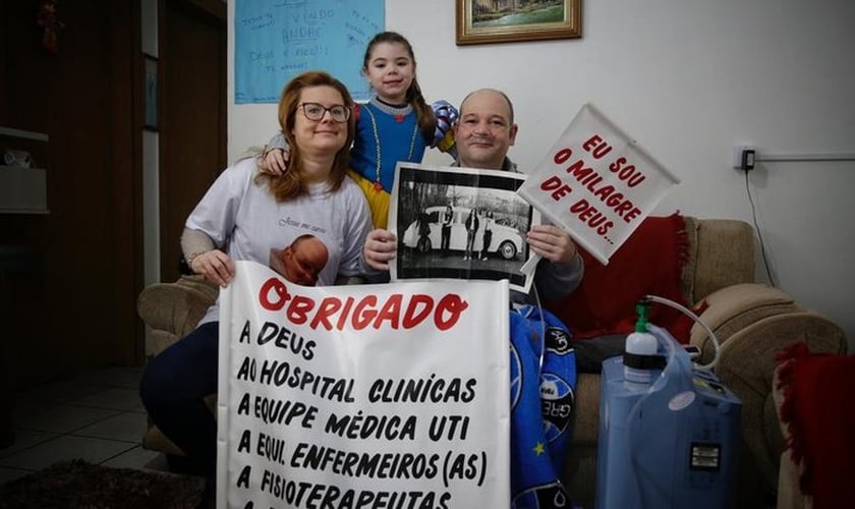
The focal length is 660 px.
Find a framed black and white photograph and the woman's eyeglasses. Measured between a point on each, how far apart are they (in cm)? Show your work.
Framed black and white photograph: at (460, 224), depth ≈ 176.2 cm
Woman's eyeglasses: at (322, 110), depth ≈ 181.3 cm
Offset across the image ≈ 49.0 cm
Depth offset = 181.3 − 176.2 = 5.1 cm
Distance = √(offset across the image² + depth offset²) = √(49.0² + 5.1²) = 49.3 cm
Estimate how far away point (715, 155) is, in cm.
250.4
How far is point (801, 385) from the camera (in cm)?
145.5
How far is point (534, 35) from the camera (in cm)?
258.1
